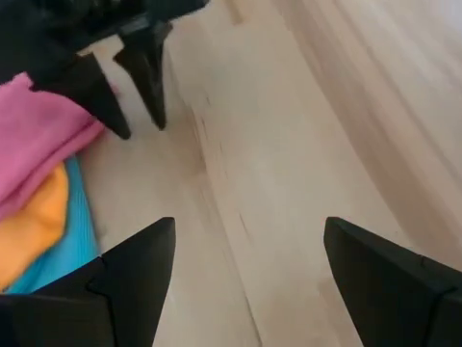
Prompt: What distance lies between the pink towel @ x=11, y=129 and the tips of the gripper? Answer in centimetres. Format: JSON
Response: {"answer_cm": 24.6}

